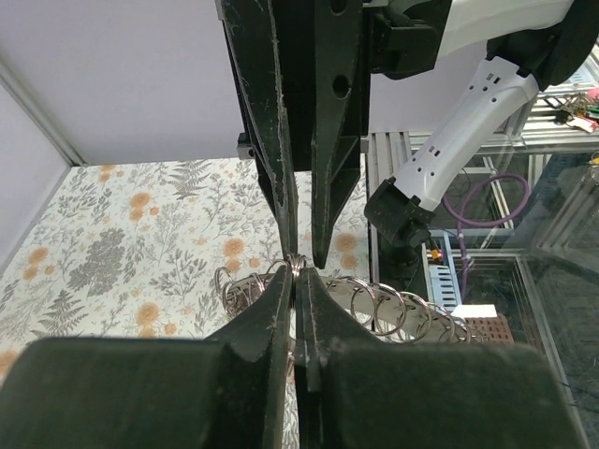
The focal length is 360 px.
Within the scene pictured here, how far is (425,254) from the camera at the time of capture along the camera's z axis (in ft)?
1.979

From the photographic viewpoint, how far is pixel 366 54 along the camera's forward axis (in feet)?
0.600

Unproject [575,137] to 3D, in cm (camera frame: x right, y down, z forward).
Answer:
(55.2, -18.7, 72.6)

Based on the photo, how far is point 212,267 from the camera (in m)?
0.641

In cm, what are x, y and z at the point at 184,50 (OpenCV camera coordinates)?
(-22.2, -34.0, 68.6)

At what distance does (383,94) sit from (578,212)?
42.6cm

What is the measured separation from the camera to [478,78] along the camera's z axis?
43.8 cm

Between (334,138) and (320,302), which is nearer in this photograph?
(320,302)

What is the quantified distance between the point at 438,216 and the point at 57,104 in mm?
836

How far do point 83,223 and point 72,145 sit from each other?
0.844ft

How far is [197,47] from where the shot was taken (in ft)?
2.232

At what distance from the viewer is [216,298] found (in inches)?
23.72

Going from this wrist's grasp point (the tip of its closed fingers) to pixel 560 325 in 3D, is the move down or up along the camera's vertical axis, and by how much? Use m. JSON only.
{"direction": "down", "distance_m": 0.140}

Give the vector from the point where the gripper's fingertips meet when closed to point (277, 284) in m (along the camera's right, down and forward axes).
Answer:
(-0.004, -0.001, -0.032)

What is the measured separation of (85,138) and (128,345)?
100.1 cm

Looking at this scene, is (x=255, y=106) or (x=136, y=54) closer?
(x=255, y=106)

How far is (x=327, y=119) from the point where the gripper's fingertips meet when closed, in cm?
6.9

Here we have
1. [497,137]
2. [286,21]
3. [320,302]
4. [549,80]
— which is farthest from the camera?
[497,137]

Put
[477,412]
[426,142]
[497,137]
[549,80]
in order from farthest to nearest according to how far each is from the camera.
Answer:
[497,137], [426,142], [549,80], [477,412]

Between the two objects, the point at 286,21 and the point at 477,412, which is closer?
the point at 477,412

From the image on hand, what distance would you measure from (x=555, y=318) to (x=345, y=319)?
667 millimetres

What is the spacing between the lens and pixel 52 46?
69.2 cm

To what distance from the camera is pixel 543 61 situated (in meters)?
0.392

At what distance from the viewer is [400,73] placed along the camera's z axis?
0.915 ft

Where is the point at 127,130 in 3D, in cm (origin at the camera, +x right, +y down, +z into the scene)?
(-40.5, -23.0, 84.0)

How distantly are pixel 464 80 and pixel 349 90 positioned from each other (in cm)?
65.7

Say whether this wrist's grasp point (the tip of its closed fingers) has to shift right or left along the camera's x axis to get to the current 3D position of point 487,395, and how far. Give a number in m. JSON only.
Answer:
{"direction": "right", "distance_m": 0.020}
